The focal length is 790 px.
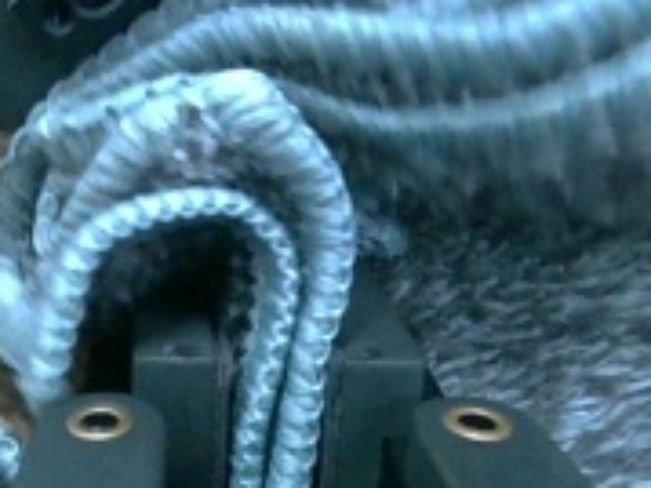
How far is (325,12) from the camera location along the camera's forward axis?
11.3cm

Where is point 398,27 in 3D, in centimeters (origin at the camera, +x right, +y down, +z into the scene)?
(0.8, -2.5, 9.9)

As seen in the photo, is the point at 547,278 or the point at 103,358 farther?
the point at 547,278

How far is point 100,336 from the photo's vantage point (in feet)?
0.306

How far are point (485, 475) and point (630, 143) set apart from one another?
4.7cm

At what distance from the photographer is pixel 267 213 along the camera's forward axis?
0.088 metres

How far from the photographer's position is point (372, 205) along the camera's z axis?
10.9cm

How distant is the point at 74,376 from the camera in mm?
90

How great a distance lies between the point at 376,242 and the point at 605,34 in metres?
0.038

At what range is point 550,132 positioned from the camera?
0.097 meters

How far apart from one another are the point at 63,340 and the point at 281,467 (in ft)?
0.094

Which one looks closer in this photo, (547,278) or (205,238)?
(205,238)

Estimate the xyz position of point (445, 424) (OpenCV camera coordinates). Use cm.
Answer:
(1.1, 1.7, 7.8)

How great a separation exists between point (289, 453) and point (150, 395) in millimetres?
16

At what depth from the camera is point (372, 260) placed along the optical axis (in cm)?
11.6

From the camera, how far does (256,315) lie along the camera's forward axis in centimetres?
8.8

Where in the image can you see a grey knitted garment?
[587,245]
